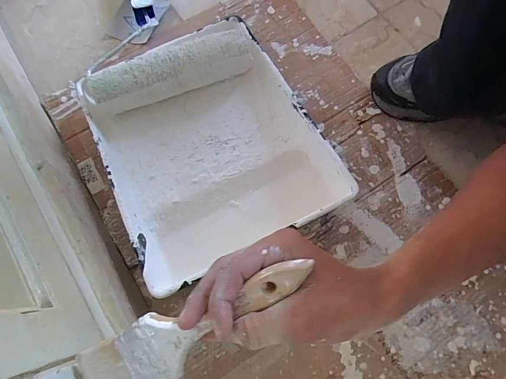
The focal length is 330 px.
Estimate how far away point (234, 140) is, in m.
0.425
